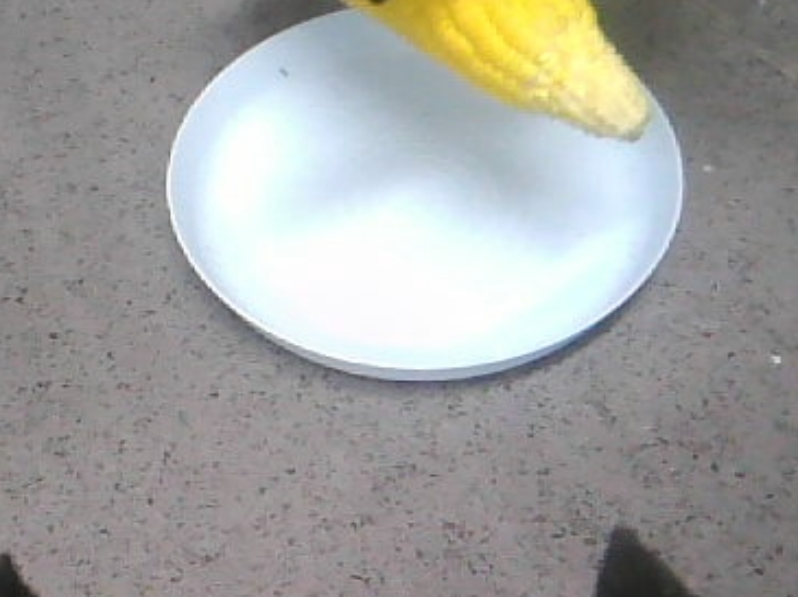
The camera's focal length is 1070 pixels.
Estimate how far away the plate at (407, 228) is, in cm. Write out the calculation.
Real size ≈ 17.5 cm
Opposite edges: (175, 138), (644, 279)
Size in the image = √((644 − 175)² + (279 − 138)²) = 490 px
Distance from the camera = focal length × real size ÷ size in the image = 1070 × 17.5 ÷ 490 = 38.2 cm
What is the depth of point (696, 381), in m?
0.35
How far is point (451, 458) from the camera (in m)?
0.34
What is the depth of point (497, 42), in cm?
31.9
